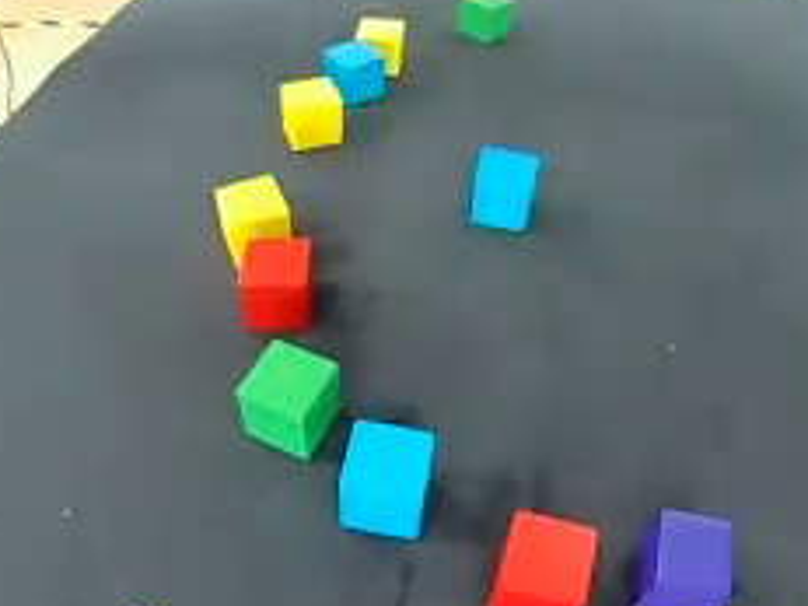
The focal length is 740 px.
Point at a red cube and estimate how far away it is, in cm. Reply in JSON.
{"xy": [543, 569], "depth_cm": 23.8}
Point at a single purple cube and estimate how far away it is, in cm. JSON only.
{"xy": [683, 562], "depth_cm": 24.3}
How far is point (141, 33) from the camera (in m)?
0.50
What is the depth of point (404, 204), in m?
0.39
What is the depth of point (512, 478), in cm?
29.2
